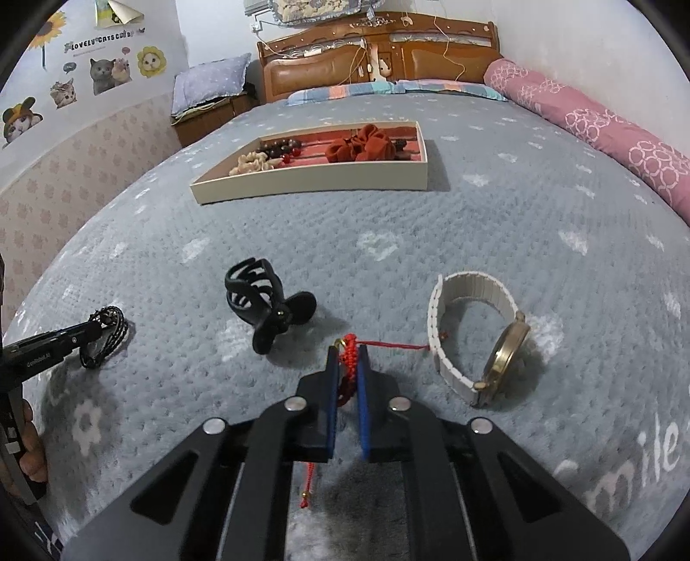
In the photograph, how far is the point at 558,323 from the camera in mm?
132

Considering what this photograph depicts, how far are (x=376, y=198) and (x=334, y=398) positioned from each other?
0.237 metres

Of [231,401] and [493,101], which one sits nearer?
[231,401]

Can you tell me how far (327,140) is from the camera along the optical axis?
18.49 inches

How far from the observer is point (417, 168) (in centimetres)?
26.0

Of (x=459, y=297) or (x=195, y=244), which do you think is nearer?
(x=459, y=297)

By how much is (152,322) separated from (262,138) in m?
0.456

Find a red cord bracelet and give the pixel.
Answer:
[350, 367]

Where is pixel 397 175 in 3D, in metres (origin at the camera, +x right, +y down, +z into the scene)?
(0.056, -0.118, 0.270)

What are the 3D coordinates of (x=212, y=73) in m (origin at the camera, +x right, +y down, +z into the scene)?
(-0.993, -1.563, 1.326)

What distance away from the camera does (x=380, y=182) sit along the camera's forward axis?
0.921 feet

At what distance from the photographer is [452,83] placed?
114.5cm

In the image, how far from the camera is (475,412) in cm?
10.9

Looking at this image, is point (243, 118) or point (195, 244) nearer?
point (195, 244)

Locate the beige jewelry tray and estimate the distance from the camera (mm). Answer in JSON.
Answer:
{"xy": [311, 184], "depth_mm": 298}

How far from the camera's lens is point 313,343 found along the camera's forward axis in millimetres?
157

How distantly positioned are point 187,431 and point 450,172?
38.0cm

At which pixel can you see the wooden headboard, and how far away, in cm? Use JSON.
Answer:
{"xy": [380, 56], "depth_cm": 132.1}

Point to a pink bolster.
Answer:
(604, 130)

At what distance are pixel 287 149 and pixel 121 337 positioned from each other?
398 mm

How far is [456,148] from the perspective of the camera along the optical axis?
38.5 centimetres
